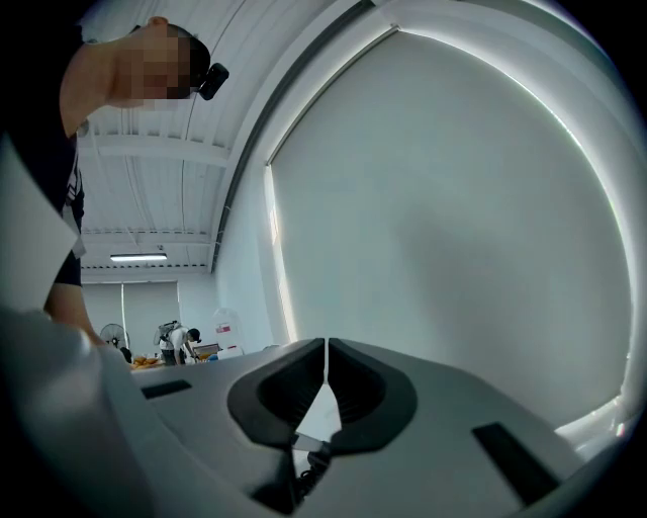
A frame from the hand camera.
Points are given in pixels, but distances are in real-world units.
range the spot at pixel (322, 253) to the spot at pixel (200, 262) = 446.3 centimetres
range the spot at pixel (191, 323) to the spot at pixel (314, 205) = 463.8 centimetres
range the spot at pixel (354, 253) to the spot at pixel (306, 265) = 33.3 centimetres
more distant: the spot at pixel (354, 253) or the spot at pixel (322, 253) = the spot at pixel (322, 253)
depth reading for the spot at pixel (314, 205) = 84.2 centimetres
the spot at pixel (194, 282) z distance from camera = 351.3 centimetres
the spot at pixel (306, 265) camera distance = 87.9 centimetres
